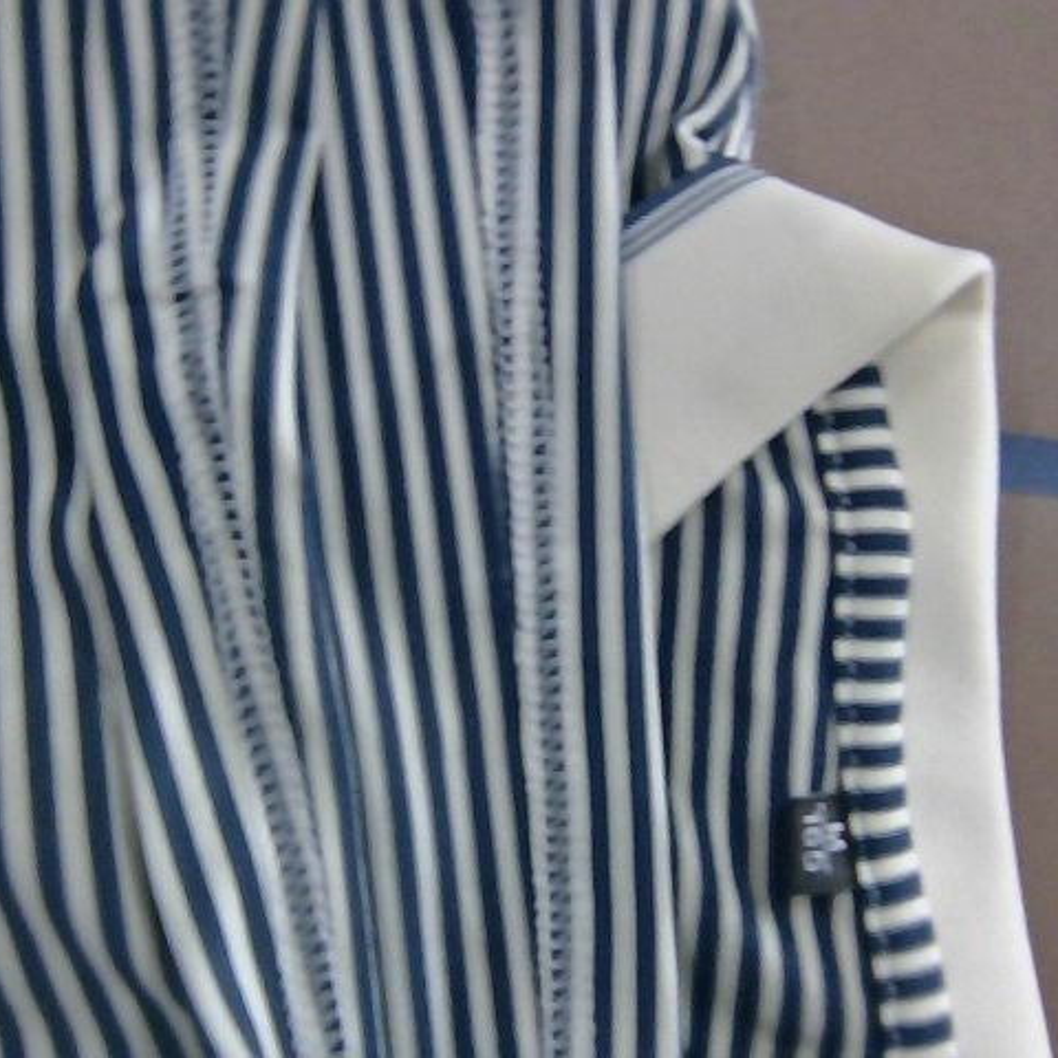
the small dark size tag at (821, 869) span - 0.015m
